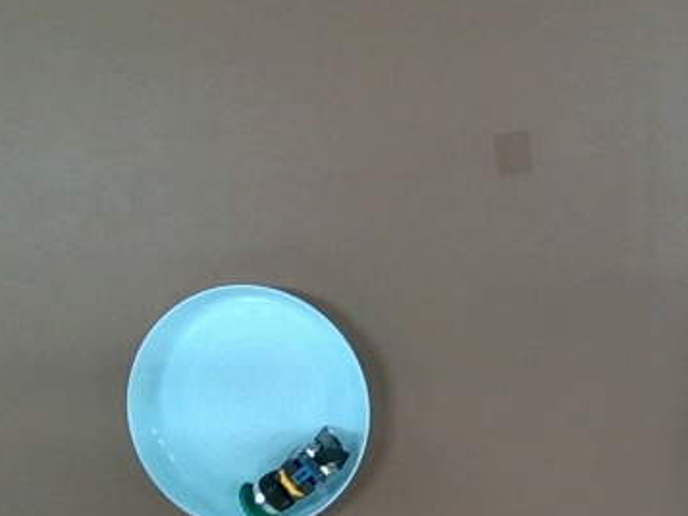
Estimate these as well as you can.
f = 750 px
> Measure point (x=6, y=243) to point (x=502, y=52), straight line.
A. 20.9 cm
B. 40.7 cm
B
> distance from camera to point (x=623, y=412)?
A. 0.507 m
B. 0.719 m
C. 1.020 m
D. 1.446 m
A
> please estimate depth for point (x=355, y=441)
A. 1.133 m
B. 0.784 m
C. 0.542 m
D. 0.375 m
C
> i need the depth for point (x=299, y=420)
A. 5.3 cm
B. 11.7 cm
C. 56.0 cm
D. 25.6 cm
C
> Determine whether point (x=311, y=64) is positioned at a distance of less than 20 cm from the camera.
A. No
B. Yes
A
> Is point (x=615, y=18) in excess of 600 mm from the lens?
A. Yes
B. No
B
